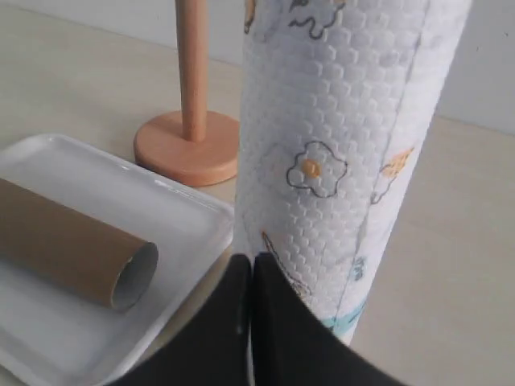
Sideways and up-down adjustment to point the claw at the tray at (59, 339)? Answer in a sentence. To point right at the tray, I need to shift 12.9 centimeters to the left and 12.4 centimeters down.
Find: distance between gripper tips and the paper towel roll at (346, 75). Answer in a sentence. The distance separating the paper towel roll at (346, 75) from the fingertips is 7.1 centimeters.
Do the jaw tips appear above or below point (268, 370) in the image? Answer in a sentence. In the image, the jaw tips are above point (268, 370).
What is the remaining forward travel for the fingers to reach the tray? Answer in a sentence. Along the tool axis, the tray sits beyond the tool tip by 11.2 centimeters.
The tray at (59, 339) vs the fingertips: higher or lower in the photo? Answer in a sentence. In the photo, the tray at (59, 339) appears lower than the fingertips.
